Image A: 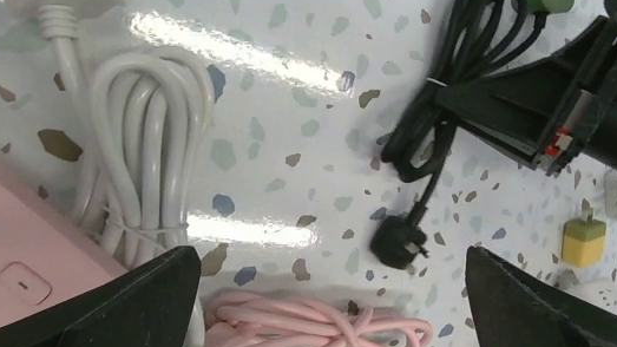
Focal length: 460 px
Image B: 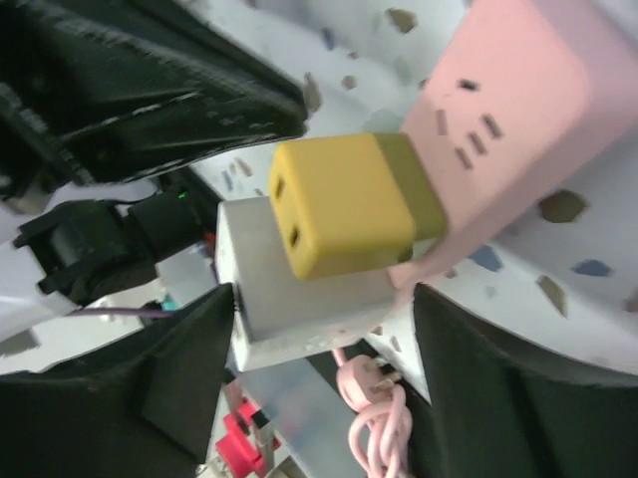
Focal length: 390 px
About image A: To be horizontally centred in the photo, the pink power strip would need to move right.
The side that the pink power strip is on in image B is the right.
